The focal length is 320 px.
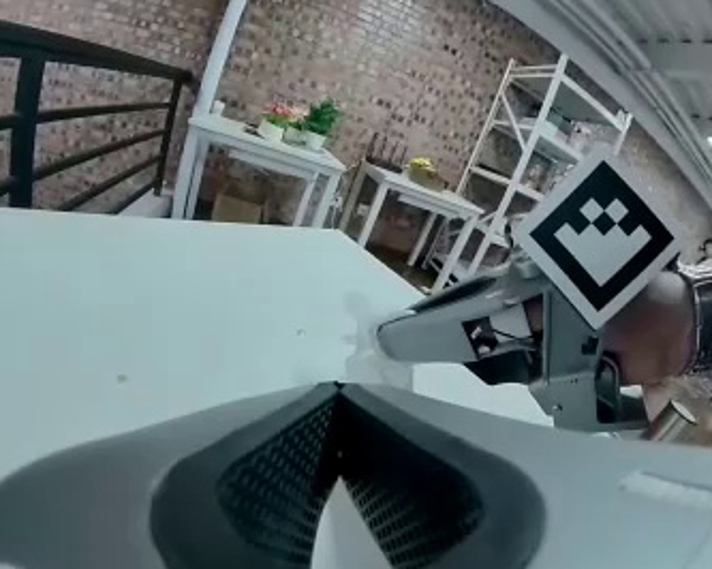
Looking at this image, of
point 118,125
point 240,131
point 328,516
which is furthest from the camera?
point 118,125

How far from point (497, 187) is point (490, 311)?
301.6cm

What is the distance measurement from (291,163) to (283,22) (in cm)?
119.8

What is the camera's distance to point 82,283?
0.778 ft

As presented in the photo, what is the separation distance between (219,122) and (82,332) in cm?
162.3

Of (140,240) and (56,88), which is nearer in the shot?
(140,240)

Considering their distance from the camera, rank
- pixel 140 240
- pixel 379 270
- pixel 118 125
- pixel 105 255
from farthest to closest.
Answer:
1. pixel 118 125
2. pixel 379 270
3. pixel 140 240
4. pixel 105 255

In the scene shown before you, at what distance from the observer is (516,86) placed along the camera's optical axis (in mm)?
2285

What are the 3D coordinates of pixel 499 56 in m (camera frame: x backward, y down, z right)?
(-2.150, -1.846, 1.226)

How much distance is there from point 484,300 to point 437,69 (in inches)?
102.68

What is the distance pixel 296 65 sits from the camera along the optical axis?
74.73 inches

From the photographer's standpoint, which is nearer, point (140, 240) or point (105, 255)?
point (105, 255)

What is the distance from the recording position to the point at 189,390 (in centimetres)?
21.0

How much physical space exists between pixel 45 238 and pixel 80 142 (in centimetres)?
247.7

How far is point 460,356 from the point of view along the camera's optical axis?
199 mm

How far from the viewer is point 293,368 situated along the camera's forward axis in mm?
270

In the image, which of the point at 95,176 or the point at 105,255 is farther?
the point at 95,176

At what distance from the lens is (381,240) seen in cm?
280.3

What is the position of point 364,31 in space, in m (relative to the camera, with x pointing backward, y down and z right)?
(-1.864, -1.791, 0.077)

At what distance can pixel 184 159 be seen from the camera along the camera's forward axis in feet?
4.493

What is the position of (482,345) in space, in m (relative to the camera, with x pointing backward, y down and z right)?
(-0.191, 0.038, 0.076)

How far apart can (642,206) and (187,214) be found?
2.275 metres

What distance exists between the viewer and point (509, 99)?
2338mm
